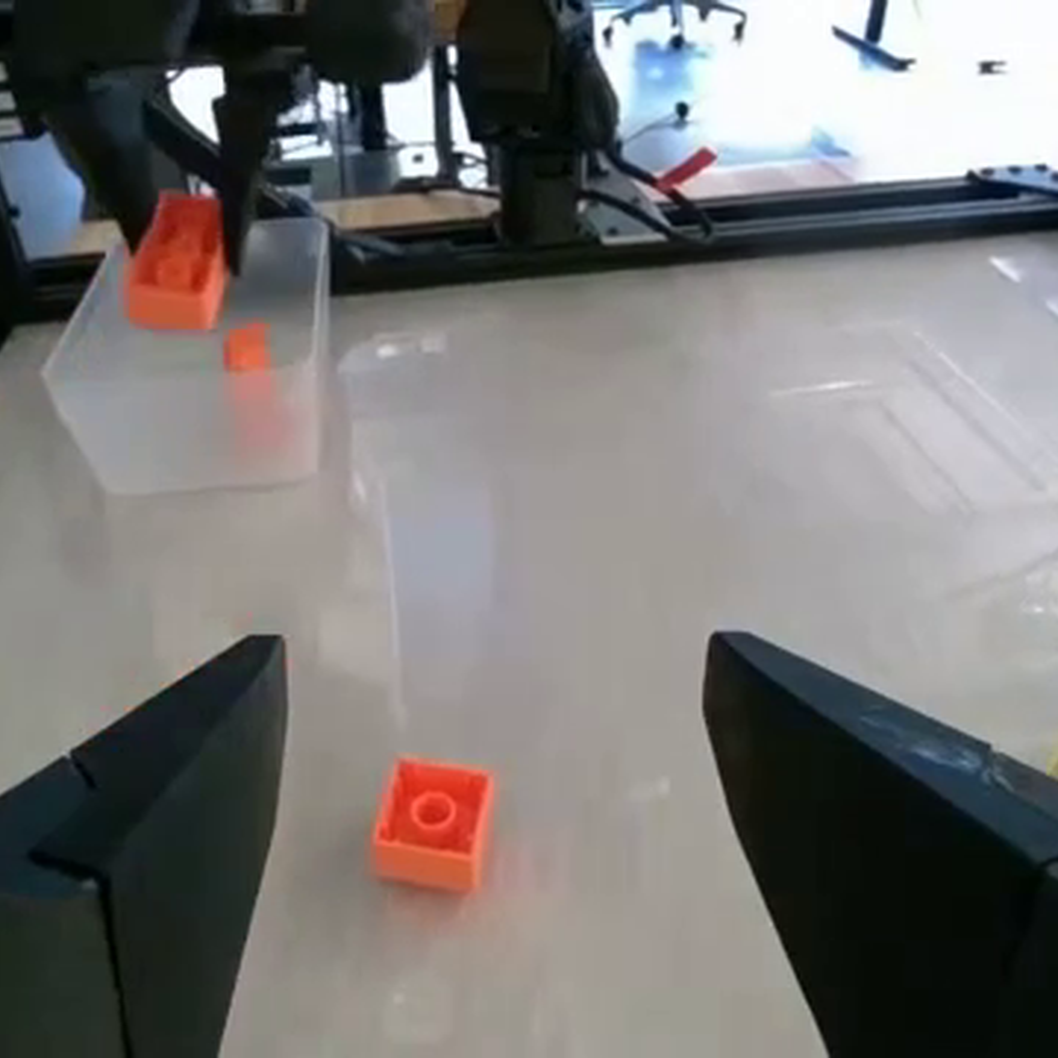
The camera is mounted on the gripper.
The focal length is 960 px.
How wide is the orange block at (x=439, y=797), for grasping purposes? 3.3 centimetres.
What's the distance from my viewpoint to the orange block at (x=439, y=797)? 29.5 centimetres.
